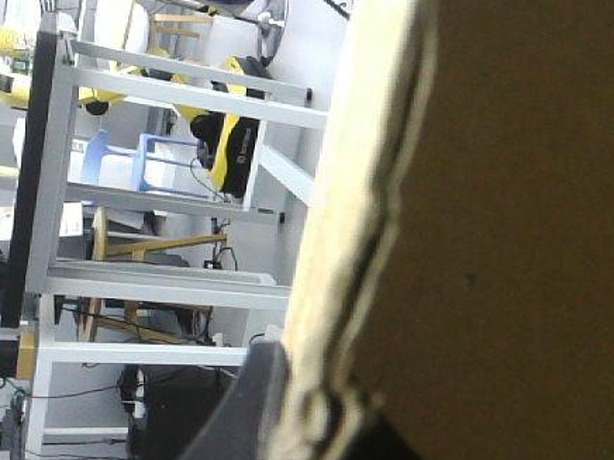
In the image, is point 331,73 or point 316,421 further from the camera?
point 331,73

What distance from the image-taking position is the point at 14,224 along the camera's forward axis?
1686mm

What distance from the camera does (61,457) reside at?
2.446 meters

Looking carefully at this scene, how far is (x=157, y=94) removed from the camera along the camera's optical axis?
1.788 meters

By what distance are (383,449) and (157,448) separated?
229.3 cm

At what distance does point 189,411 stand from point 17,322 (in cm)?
68.0

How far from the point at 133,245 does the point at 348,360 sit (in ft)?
11.457

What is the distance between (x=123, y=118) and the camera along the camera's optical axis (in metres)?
4.836

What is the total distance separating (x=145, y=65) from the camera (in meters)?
2.654

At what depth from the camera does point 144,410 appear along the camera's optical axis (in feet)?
7.205

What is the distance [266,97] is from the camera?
293.8 centimetres

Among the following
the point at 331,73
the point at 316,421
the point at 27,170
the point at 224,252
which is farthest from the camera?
the point at 224,252

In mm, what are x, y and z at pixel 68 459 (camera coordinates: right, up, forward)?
(-833, -801, 2453)

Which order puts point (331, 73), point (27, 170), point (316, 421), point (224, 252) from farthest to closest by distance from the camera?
1. point (224, 252)
2. point (331, 73)
3. point (27, 170)
4. point (316, 421)

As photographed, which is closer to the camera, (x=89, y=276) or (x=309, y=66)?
(x=89, y=276)

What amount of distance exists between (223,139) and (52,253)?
155.8 cm

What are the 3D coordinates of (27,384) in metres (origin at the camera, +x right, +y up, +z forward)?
(-0.791, -0.438, 1.978)

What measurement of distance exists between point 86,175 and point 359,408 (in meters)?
4.487

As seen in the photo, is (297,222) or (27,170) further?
(297,222)

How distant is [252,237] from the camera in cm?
329.1

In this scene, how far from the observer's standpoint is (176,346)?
2.016m

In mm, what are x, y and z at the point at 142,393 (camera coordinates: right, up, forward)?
(-514, -512, 2190)

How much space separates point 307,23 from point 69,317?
1884 millimetres
